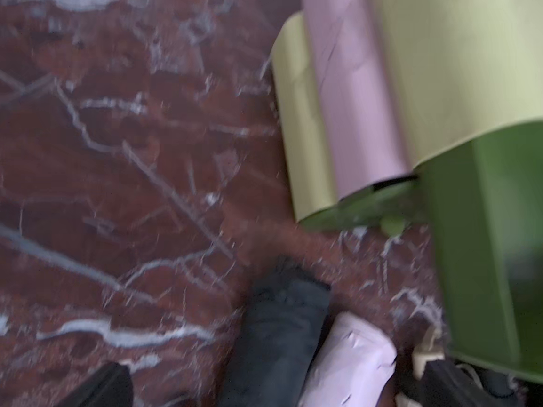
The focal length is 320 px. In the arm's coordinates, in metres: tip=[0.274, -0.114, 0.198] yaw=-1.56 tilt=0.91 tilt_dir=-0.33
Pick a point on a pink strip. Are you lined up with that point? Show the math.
Pink strip: pixel (354, 87)
Where the gripper would land if lowered vertically: (181, 347)
Error right in the picture ≈ 0.085 m
Error up in the picture ≈ 0.167 m
Picture right, in the arm's axes = (cos(yaw), sin(yaw)) = (cos(-1.56), sin(-1.56)) = (0.011, -1.000)
Picture up, in the arm's axes = (-sin(yaw), cos(yaw)) = (1.000, 0.011)
Move = error right × picture right + error up × picture up = 0.085 × (0.011, -1.000) + 0.167 × (1.000, 0.011) = (0.168, -0.083) m
Goal = tip + move = (0.274, -0.114) + (0.168, -0.083) = (0.442, -0.197) m
Length of the move = √(0.168² + (-0.083)²) = 0.187 m
Lined up (within 0.02 m)? 0.187 ≥ 0.02, so no
